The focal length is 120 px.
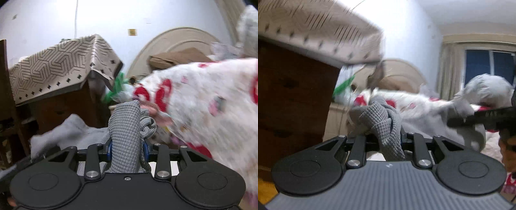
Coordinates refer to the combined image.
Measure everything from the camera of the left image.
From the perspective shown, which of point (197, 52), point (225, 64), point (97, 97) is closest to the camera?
point (225, 64)

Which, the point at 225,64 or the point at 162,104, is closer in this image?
the point at 225,64

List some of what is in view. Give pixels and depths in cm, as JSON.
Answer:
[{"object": "beige patterned cloth", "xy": [53, 69], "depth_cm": 42.3}, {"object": "curved bed headboard", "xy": [177, 43], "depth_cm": 102.6}, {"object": "brown wooden cabinet", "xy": [64, 106], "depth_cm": 53.5}]

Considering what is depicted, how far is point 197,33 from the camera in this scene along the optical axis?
988mm

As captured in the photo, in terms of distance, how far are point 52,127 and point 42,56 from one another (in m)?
0.37

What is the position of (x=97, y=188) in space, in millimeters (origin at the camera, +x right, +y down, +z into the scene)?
(-14, 36, 48)

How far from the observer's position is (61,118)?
21.68 inches

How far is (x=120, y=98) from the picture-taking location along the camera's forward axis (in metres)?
0.83

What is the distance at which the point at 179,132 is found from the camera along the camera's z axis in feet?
1.90

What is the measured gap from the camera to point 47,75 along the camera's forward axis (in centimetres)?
42.7

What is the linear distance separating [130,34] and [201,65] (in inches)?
34.31

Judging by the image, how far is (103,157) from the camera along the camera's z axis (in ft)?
0.29

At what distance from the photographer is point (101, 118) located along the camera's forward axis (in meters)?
0.69

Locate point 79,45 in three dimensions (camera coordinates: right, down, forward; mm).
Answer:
(-189, -269, 406)

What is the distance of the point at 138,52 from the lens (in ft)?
3.53

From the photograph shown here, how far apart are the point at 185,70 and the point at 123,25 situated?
88.2 centimetres

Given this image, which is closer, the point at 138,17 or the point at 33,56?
the point at 33,56

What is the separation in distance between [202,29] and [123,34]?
1.02 meters
